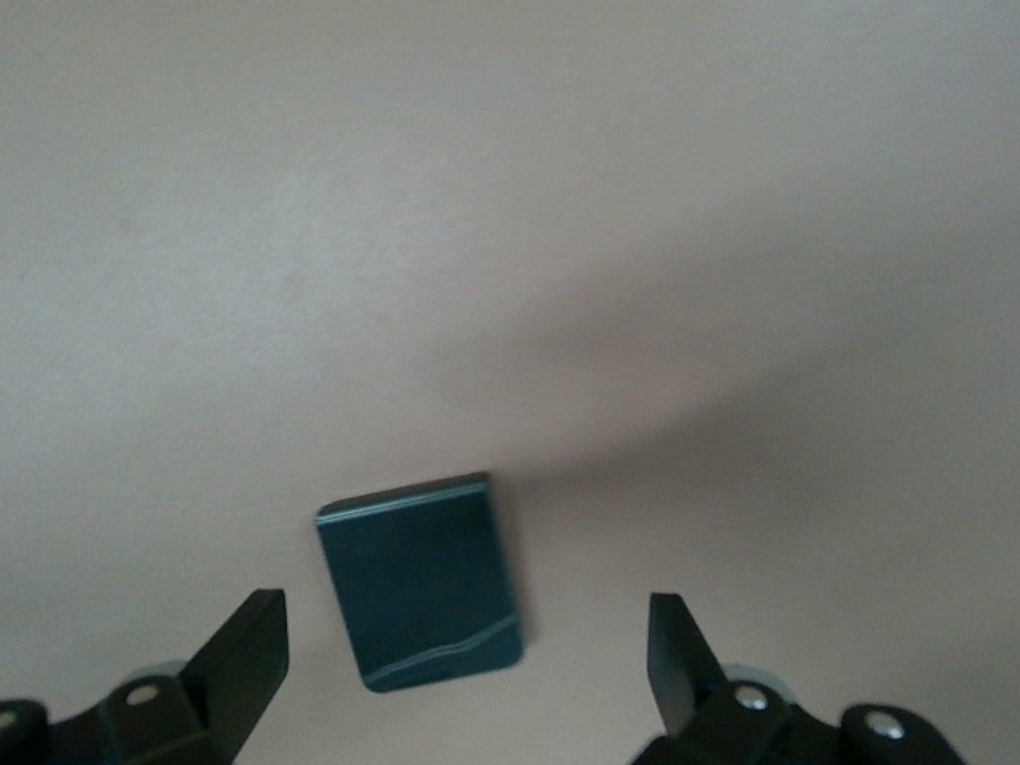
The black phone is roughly 7.3 cm across.
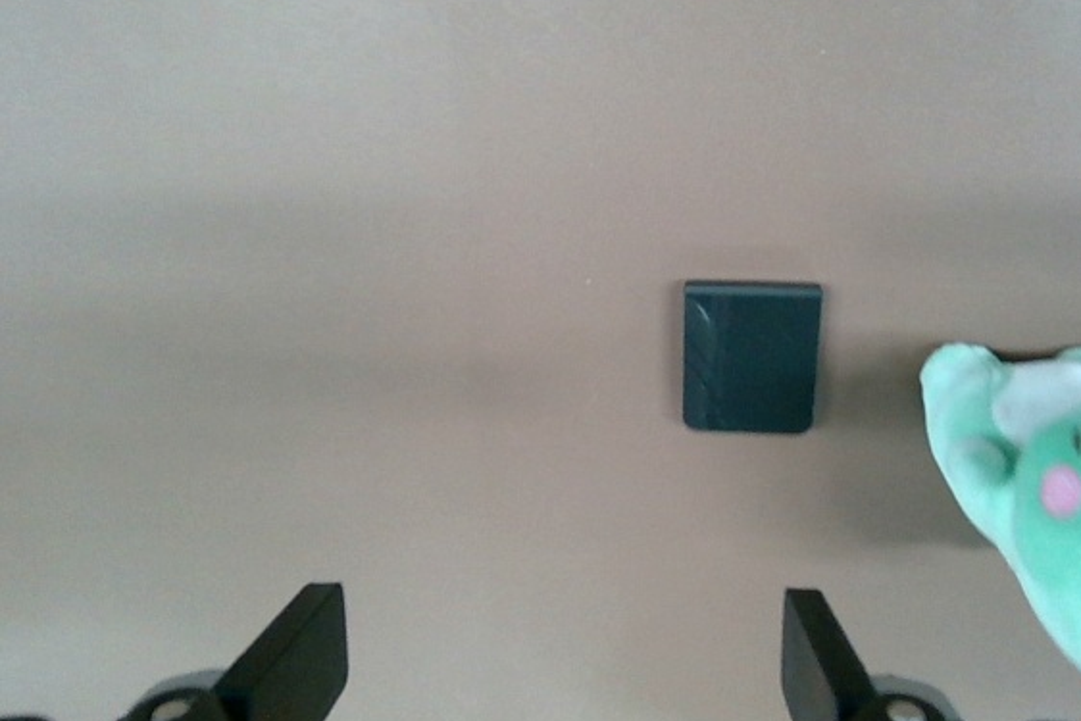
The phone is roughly 7.2 cm across.
